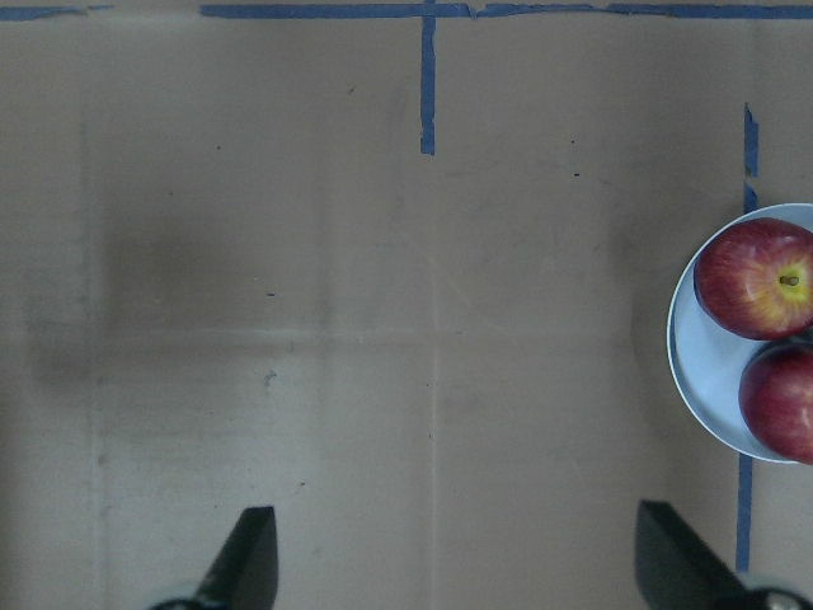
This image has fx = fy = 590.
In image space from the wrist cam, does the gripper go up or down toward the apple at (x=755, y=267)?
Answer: up
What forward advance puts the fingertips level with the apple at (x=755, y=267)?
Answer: about 0.203 m
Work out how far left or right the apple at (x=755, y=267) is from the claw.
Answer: right by 0.198 m
